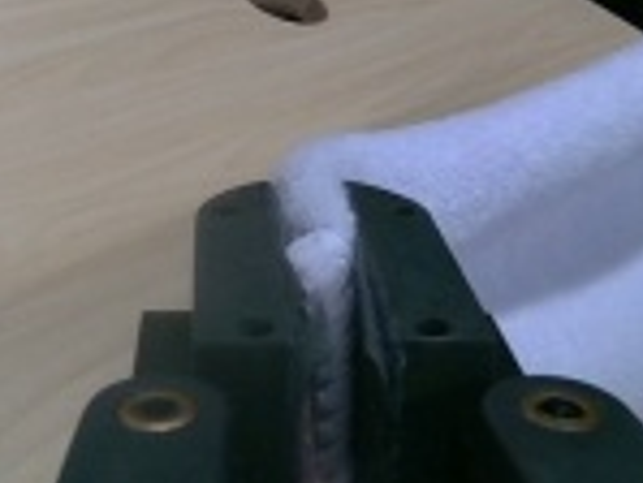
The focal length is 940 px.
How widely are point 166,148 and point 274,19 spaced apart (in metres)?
0.14

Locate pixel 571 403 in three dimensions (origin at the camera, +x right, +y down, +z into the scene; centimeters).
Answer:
(1.8, 1.2, 7.2)

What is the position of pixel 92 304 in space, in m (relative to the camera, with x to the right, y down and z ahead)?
(-0.073, 0.020, 0.292)

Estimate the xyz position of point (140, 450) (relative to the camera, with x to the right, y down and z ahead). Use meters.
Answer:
(-0.013, 0.015, 0.066)

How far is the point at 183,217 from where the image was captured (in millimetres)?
338

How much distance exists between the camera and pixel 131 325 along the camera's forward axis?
11.43 inches

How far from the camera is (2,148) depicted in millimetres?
331

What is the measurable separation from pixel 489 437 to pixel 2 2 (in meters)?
0.39

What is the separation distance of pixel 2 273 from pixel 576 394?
0.805ft

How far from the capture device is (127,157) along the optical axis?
1.160 ft

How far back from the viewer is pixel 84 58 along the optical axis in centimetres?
39.4

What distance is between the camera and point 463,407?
0.08m

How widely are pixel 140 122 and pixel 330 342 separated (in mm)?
294

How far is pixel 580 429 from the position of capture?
6.9cm

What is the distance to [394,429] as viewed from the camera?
7.9 cm

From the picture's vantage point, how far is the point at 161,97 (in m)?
0.39
